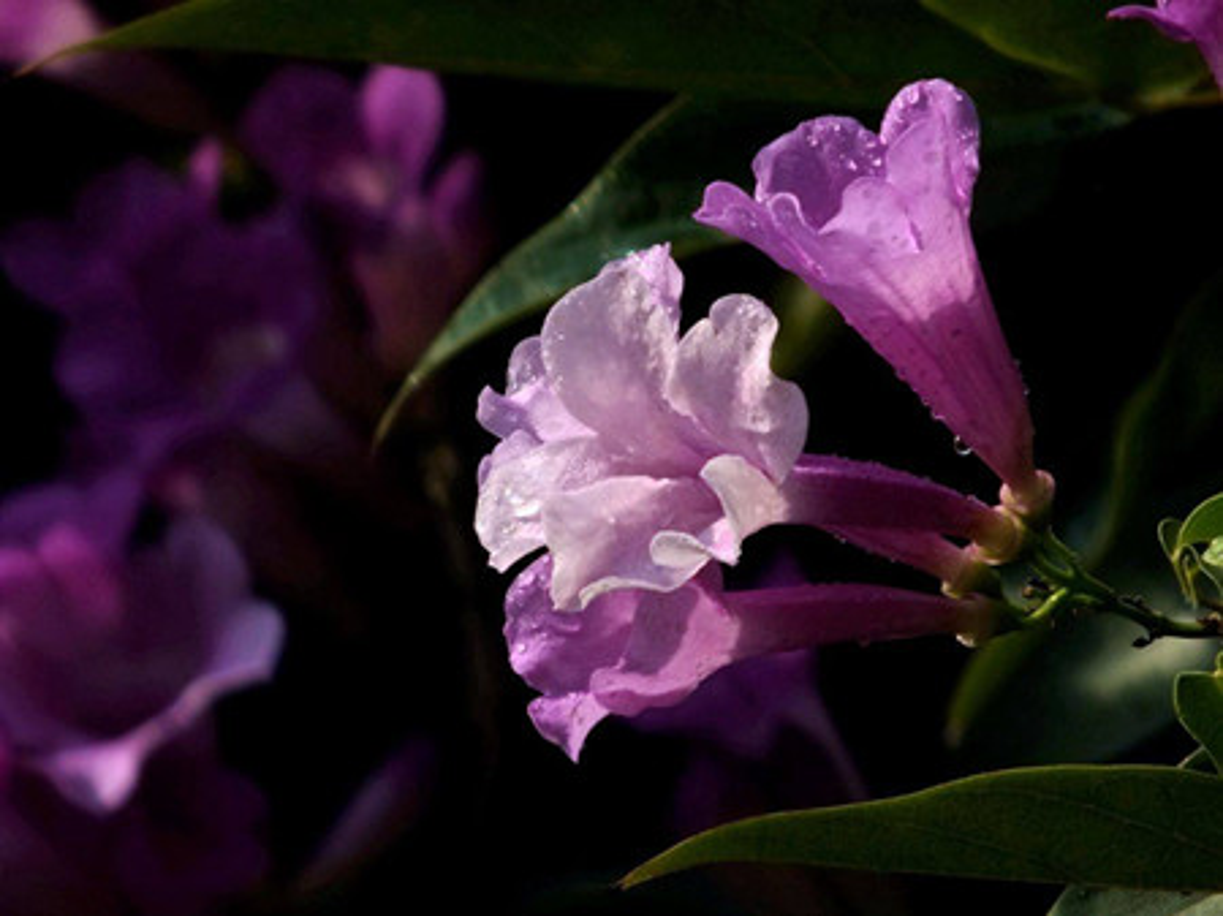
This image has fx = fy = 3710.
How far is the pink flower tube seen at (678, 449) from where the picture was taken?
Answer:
Approximately 420 mm.
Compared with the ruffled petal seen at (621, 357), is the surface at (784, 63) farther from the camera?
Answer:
Yes.
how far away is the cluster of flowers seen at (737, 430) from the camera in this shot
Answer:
Somewhere near 411 mm.
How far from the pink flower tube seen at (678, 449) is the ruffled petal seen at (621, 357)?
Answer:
Roughly 13 mm in a straight line.
